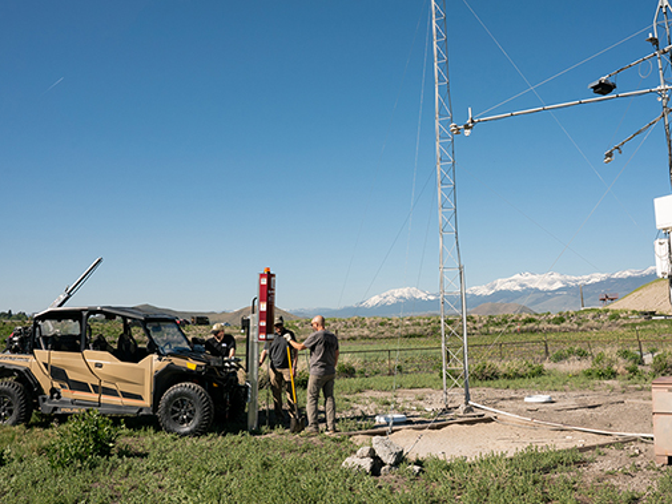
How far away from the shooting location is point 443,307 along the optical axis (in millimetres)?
12847

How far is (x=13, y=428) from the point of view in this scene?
9935 millimetres

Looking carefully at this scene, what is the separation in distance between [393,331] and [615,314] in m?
27.4

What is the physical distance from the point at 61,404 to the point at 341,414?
5.38m

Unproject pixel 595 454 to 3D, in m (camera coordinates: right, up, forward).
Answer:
(3.70, -2.89, 7.40)

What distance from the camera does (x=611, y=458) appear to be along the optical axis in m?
7.21

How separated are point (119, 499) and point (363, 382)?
1175 centimetres

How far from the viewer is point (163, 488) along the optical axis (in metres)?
6.75

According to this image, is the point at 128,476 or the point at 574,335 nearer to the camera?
the point at 128,476

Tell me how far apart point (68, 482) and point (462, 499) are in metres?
4.74

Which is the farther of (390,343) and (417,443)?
(390,343)

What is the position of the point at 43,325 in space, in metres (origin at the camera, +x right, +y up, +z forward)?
(-5.58, -1.40, 10.58)

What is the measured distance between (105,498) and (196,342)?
5444mm

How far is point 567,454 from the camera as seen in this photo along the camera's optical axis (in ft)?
23.7

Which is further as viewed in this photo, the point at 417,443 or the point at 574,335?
the point at 574,335

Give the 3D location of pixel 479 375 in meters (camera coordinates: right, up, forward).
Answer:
(5.03, -4.33, 18.33)

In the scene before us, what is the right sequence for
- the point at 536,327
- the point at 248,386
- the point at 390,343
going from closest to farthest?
the point at 248,386
the point at 390,343
the point at 536,327

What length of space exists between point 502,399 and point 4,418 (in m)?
11.1

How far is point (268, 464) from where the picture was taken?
7.49m

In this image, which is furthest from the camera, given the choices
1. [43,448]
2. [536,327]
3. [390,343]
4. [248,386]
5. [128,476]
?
[536,327]

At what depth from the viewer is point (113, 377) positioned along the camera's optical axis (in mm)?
9732

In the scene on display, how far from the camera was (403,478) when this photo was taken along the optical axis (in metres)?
6.86

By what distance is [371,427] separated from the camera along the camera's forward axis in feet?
33.4
